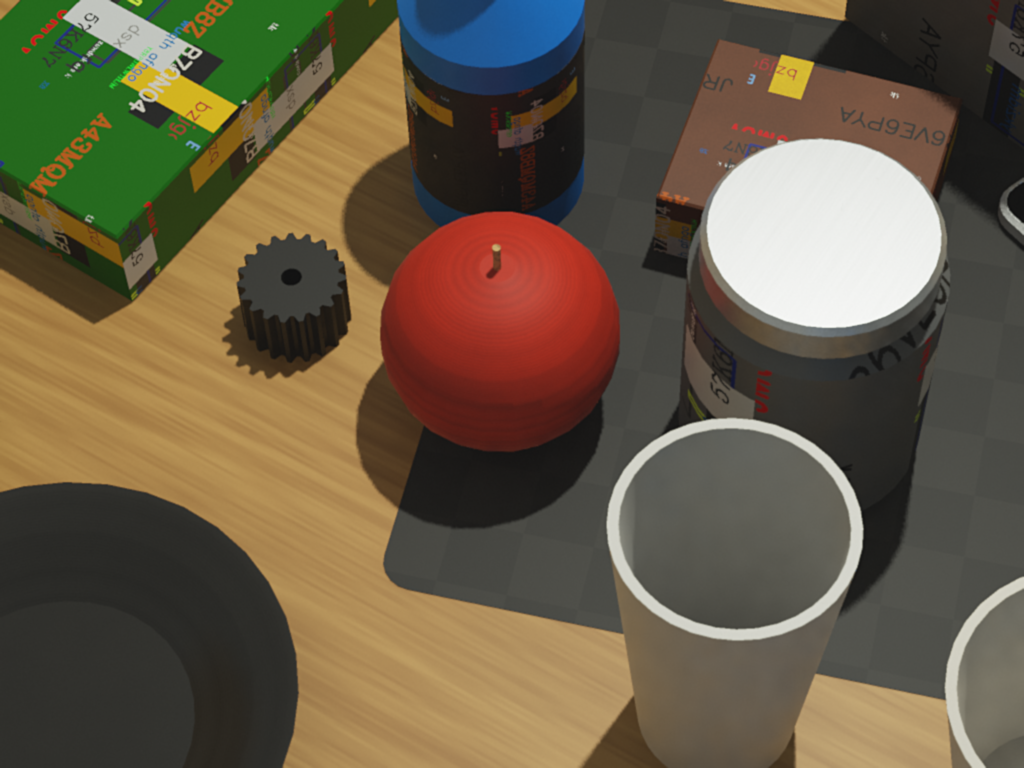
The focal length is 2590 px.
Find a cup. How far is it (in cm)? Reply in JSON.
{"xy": [734, 565], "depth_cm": 75.5}
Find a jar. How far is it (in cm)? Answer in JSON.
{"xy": [819, 304], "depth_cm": 73.1}
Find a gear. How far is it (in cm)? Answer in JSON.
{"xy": [294, 297], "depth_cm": 83.9}
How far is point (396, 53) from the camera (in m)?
0.925
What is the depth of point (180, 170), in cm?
85.2
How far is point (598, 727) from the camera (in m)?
0.779
